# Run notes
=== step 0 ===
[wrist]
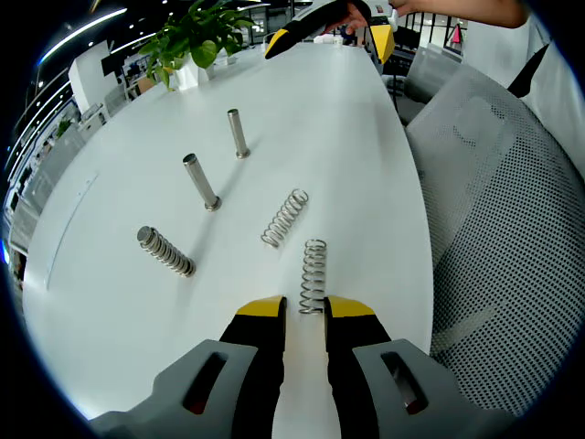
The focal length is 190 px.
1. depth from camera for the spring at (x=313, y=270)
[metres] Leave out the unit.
0.133
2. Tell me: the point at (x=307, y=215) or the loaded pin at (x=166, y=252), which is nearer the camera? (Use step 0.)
loaded pin at (x=166, y=252)
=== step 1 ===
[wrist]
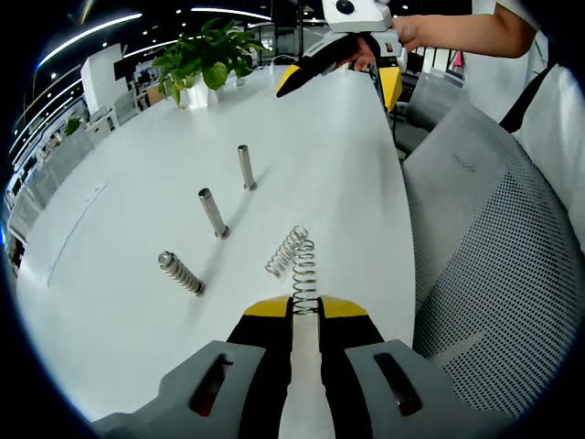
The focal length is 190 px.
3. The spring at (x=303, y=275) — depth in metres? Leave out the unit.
0.165
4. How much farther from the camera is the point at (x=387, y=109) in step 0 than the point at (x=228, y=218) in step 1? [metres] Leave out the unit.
0.088
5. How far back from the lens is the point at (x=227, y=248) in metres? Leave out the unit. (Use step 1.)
0.182
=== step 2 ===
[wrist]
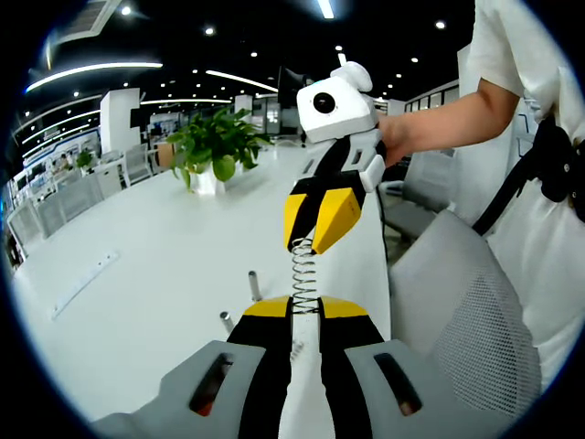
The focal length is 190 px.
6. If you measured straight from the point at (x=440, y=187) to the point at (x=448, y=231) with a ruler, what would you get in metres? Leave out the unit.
1.383
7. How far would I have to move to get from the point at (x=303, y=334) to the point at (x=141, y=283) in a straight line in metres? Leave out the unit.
0.304
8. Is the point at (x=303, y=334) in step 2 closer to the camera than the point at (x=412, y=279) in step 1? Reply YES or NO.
NO.
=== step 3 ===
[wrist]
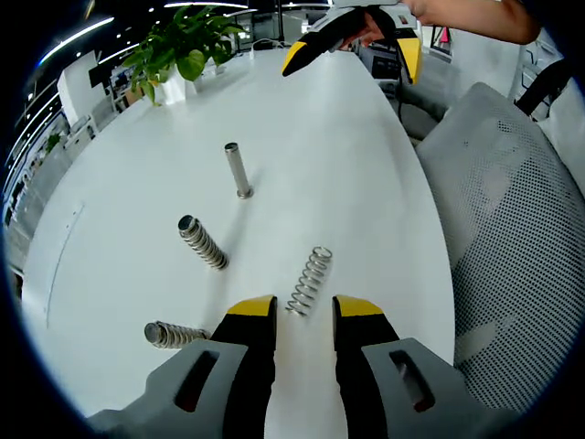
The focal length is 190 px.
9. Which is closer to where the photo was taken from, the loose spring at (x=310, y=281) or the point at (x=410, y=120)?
loose spring at (x=310, y=281)
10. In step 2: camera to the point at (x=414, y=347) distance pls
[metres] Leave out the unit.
0.185
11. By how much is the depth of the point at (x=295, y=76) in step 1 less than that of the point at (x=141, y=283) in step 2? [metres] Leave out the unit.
0.059
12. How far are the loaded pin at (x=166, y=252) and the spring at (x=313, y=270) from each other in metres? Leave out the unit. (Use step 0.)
0.103
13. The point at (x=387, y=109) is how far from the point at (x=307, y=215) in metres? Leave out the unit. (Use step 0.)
0.281
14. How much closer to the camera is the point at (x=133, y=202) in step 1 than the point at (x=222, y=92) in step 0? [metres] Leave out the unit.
0.140
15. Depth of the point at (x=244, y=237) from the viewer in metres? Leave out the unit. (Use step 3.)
0.158
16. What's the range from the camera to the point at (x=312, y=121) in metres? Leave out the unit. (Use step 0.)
0.255
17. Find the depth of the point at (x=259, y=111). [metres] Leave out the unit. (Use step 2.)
5.423
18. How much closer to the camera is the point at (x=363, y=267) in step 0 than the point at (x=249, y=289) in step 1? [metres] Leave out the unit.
0.020
